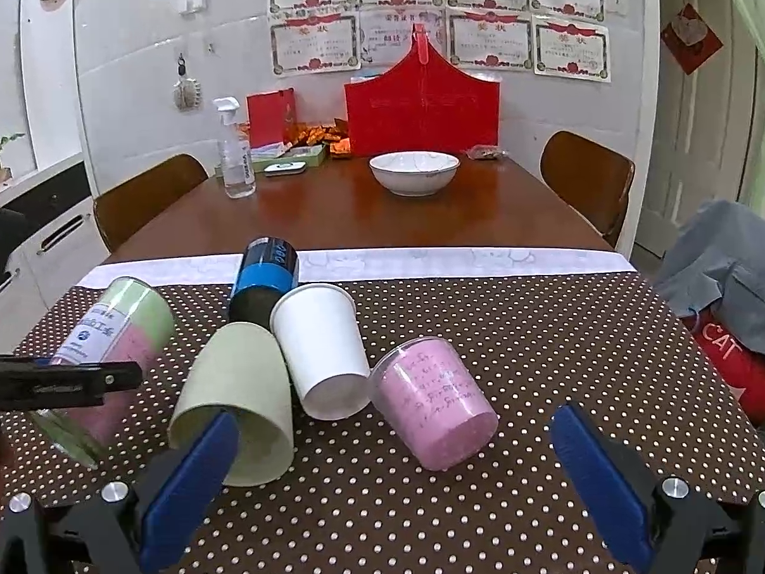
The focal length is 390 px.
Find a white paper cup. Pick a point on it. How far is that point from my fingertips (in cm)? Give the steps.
Where the fingertips would meet: at (398, 406), depth ~ 12.9 cm
White paper cup: at (313, 322), depth ~ 27.8 cm
Ahead = object depth - fingertip depth = 27.8 - 12.9 = 14.9 cm
Right of the fingertips ~ -6.0 cm
Down from the fingertips ~ -1.9 cm
Total distance = sqrt(ahead**2 + right**2 + down**2) = sqrt(14.9**2 + (-6.0)**2 + (-1.9)**2) = 16.2 cm
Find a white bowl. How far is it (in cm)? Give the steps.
Pixel: (391, 171)
Edge pixels: (373, 173), (454, 173)
Size in the image = 454 - 373 = 81 px
Real size ~ 14.4 cm
Depth = focal length * real size / size in the image = 390 * 14.4 / 81 = 69.3 cm
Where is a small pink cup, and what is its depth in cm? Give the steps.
Pixel: (422, 388)
Edge pixels: (393, 428), (471, 376)
Size in the image = sqrt((471 - 393)**2 + (428 - 376)**2) = 94 px
Real size ~ 5.8 cm
Depth = focal length * real size / size in the image = 390 * 5.8 / 94 = 24.1 cm
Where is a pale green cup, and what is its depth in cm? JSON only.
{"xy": [239, 374], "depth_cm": 21.6}
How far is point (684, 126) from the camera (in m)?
1.53
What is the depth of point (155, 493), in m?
0.07
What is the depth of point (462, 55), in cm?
101.1
